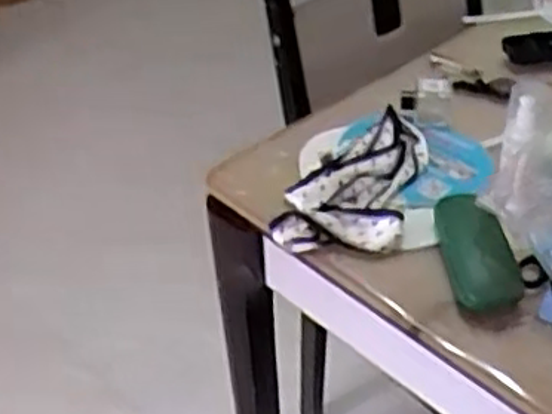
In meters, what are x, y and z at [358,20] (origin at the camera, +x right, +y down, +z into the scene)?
(0.117, -0.266, 1.230)

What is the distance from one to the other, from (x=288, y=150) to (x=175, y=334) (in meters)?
0.983

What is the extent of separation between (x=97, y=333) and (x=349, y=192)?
4.149 ft

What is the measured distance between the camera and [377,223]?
0.915 meters

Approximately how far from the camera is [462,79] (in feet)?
3.784

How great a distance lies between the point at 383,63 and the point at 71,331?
1.172 m

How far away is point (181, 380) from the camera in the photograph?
1.785m

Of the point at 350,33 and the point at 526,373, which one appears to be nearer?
the point at 526,373

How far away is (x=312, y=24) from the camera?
1.203 metres

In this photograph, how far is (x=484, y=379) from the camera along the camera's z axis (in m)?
0.811

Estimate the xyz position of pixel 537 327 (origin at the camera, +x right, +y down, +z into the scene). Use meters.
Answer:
(0.250, 0.115, 0.823)

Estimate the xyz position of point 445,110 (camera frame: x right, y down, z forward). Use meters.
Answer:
(0.217, -0.123, 1.099)

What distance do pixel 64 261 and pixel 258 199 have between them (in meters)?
1.219

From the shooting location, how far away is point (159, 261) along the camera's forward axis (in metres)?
1.843

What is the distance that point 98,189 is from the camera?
1.933m

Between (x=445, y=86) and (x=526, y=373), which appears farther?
(x=445, y=86)

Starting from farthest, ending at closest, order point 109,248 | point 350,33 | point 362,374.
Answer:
1. point 109,248
2. point 362,374
3. point 350,33

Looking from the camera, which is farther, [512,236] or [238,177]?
[238,177]

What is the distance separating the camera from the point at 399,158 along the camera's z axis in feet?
3.354

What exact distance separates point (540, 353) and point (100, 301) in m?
1.406

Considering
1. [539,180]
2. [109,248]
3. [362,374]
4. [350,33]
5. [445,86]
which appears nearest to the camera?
[539,180]

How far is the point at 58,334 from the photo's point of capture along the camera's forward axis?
7.095 ft

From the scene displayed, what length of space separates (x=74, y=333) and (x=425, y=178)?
135.2cm
